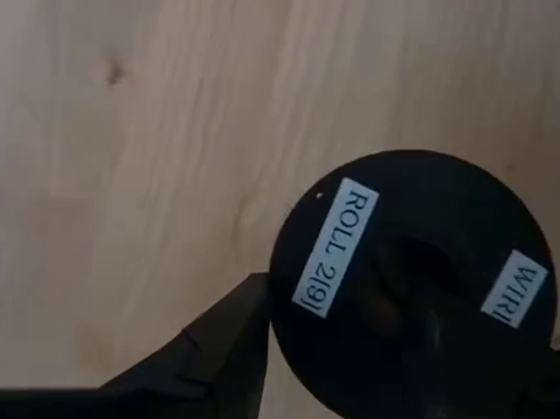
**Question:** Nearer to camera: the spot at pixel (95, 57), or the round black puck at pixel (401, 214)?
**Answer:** the round black puck at pixel (401, 214)

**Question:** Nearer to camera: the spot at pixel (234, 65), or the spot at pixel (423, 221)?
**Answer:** the spot at pixel (423, 221)

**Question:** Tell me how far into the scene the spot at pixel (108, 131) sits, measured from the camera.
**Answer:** 6.0 inches

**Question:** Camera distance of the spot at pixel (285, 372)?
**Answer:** 5.6 inches

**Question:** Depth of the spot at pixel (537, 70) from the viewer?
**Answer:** 5.6 inches

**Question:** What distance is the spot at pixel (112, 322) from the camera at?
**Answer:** 5.9 inches

